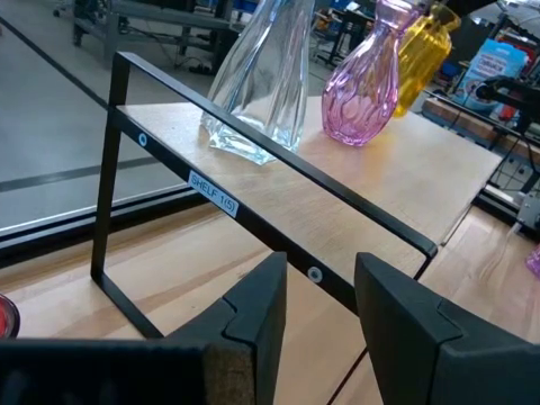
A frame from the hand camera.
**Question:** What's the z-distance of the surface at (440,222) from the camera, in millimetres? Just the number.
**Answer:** 228

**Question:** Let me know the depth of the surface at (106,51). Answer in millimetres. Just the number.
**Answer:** 3207

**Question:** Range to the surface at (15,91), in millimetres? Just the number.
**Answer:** 2338

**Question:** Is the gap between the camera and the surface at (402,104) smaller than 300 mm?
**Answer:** No

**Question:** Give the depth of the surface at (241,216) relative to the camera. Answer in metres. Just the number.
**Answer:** 0.181

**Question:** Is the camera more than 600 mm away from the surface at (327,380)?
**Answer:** No

